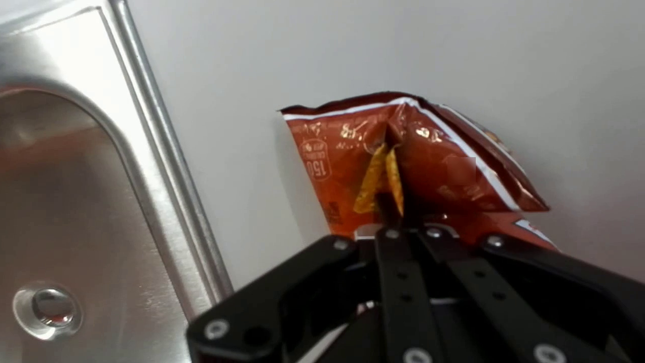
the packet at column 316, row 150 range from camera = 6.2 inches
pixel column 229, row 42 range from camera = 7.3 inches
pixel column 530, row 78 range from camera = 7.2 inches
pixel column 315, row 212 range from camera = 8.1 inches
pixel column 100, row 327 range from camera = 9.2 inches
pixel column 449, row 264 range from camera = 4.0 inches
